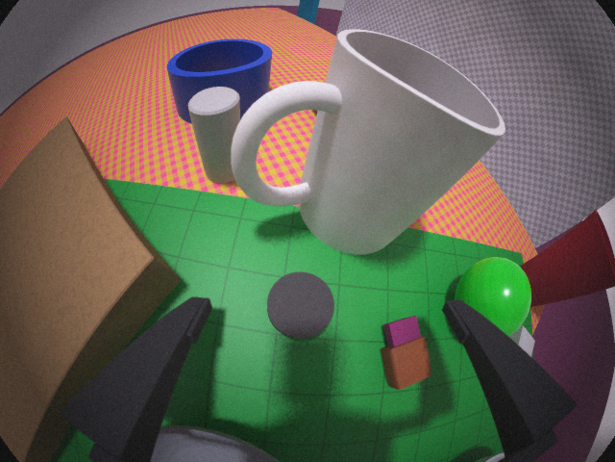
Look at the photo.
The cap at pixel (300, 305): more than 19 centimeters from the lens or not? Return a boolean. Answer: false
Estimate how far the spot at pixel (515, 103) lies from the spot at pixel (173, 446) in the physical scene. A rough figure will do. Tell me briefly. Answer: Estimated: 62 centimeters.
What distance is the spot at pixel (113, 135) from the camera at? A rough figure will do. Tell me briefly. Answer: About 15 centimeters.
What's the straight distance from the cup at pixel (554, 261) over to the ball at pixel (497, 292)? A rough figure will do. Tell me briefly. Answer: Best guess: 11 centimeters.
